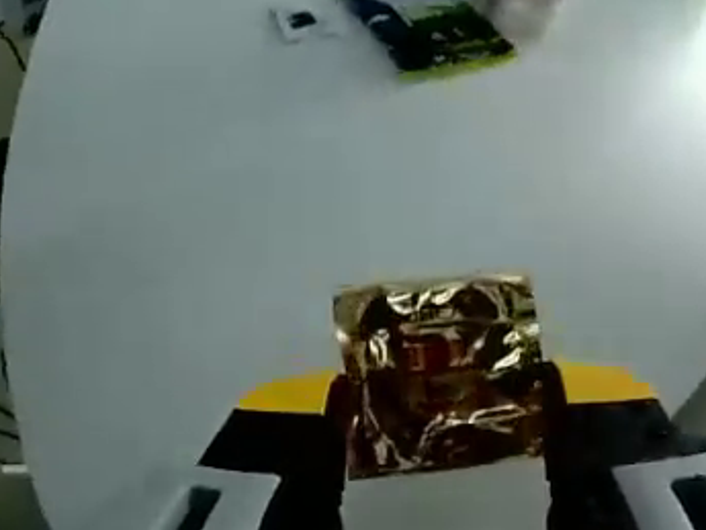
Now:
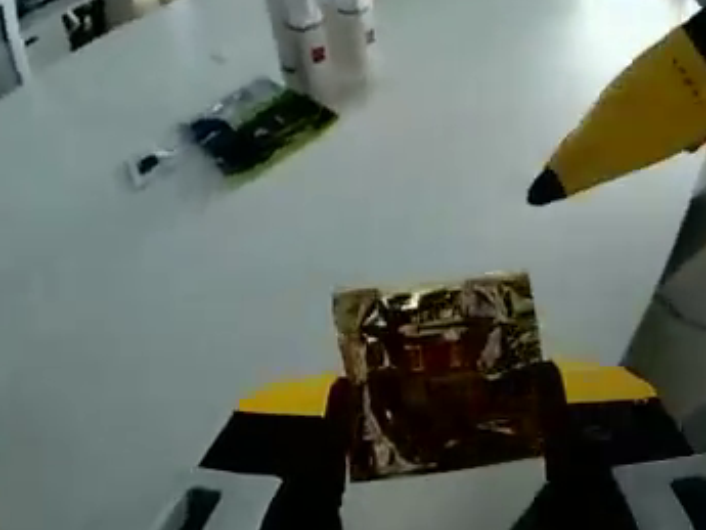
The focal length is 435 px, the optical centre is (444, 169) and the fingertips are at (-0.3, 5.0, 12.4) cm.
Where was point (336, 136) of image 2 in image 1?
[510, 71]
